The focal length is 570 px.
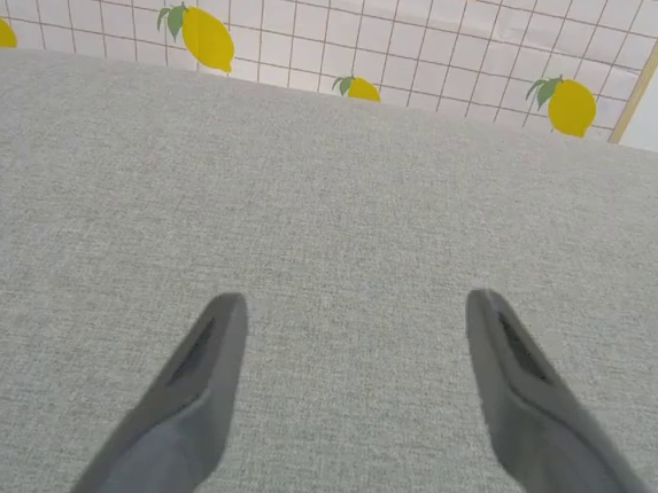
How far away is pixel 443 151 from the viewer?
348 mm

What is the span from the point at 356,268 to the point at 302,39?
0.713 m

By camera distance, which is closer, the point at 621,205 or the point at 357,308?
the point at 357,308

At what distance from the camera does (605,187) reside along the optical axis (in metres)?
0.339

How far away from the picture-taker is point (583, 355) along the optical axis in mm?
217

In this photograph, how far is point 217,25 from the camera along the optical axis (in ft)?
2.847

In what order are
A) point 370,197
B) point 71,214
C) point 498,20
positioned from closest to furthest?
1. point 71,214
2. point 370,197
3. point 498,20

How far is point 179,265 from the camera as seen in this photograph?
229 mm

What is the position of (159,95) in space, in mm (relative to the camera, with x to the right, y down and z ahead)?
(-108, -96, 361)

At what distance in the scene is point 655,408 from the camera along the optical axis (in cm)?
20.1

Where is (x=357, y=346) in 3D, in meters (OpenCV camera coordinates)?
(0.011, 0.037, 0.206)

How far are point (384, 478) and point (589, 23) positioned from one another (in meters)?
0.856

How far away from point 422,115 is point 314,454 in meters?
0.291

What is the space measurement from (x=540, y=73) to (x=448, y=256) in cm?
73.5

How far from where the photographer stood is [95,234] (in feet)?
0.781

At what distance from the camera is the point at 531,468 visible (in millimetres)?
74

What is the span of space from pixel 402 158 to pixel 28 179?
19.7 cm

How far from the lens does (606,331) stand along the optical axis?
0.229 m

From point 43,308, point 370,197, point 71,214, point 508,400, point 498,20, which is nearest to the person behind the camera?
point 508,400

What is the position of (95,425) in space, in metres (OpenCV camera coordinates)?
(-0.072, 0.056, 0.171)

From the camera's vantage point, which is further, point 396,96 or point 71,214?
point 396,96

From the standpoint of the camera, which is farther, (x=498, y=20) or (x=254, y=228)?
(x=498, y=20)

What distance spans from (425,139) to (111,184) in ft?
0.634
